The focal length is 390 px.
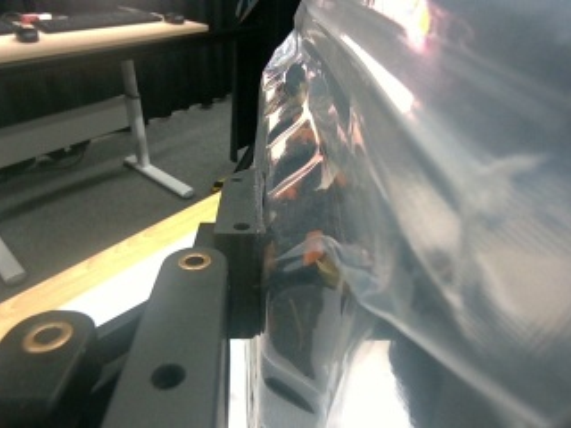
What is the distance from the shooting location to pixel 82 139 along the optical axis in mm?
1700

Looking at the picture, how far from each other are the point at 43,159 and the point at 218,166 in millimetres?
911

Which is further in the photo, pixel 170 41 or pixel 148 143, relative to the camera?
pixel 148 143

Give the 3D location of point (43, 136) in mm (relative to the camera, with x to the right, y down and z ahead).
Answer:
(-1008, -324, 1559)

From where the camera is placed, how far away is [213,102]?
8.930 ft

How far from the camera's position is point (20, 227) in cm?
156.3

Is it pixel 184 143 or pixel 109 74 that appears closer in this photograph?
pixel 109 74

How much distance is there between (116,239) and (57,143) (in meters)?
0.510

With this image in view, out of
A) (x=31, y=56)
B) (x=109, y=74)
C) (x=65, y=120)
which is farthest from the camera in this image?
(x=109, y=74)

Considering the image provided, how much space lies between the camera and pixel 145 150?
1.912 m

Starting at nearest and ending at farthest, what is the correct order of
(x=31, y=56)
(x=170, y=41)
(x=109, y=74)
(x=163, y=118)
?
(x=31, y=56), (x=170, y=41), (x=109, y=74), (x=163, y=118)

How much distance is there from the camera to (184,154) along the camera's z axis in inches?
83.79

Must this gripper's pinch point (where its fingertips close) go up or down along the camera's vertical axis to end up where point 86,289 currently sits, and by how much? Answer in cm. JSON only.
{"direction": "down", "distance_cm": 9.4}

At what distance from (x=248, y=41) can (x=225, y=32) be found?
93 mm

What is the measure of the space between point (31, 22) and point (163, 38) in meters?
0.467

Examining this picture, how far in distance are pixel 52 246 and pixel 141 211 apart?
0.385 m

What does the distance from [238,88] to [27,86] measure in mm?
985

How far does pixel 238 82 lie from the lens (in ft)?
4.992

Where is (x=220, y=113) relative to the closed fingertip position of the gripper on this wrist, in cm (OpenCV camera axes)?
(-45.2, -69.3, 255.4)

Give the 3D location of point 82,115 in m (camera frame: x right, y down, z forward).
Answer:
(-0.887, -0.434, 1.648)

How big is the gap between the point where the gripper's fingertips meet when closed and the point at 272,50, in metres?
1.497

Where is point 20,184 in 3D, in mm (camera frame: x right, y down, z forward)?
(-1298, -145, 1826)

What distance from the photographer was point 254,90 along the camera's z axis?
61.02 inches

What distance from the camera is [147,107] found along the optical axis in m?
2.332

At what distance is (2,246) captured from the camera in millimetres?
1421

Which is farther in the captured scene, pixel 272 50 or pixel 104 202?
pixel 104 202
